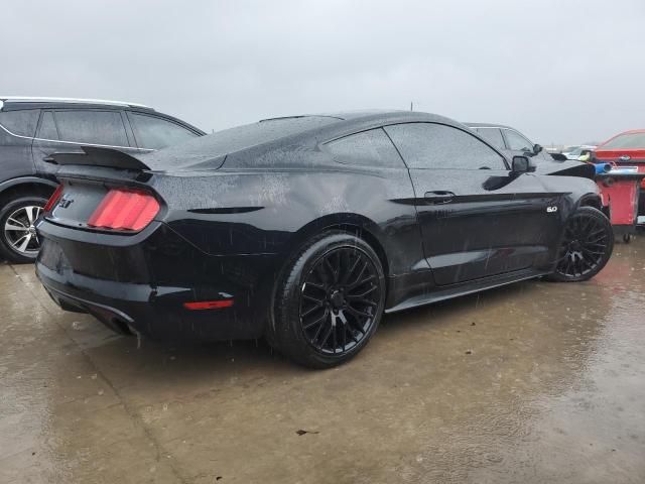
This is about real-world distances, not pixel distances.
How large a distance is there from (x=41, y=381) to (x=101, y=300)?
0.65 m

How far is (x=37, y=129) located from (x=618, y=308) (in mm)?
5383

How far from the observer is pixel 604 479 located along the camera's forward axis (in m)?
1.89

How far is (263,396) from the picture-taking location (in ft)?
8.26

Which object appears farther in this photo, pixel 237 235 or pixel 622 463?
pixel 237 235

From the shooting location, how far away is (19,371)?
2816 mm

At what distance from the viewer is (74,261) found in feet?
8.49

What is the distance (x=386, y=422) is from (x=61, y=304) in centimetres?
176

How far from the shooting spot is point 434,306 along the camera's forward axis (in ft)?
12.8

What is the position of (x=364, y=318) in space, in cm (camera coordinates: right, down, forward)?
(23, 42, 293)

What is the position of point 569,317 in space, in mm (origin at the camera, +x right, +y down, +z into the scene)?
(1685, 511, 3615)

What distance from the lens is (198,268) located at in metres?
2.40

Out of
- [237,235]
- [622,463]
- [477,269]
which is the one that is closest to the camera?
[622,463]

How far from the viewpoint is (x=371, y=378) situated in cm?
270

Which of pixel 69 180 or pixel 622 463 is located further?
pixel 69 180

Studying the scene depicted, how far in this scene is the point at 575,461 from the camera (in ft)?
6.55

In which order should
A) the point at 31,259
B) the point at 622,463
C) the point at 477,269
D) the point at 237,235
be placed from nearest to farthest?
the point at 622,463, the point at 237,235, the point at 477,269, the point at 31,259

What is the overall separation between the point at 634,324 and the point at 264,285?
99.2 inches

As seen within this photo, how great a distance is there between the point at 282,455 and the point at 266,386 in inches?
23.4

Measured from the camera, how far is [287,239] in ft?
8.40

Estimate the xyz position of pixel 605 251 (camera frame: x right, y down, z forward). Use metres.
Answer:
(2.41, 0.08, 4.52)

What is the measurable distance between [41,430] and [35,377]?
0.59m

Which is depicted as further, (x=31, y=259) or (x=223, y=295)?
(x=31, y=259)
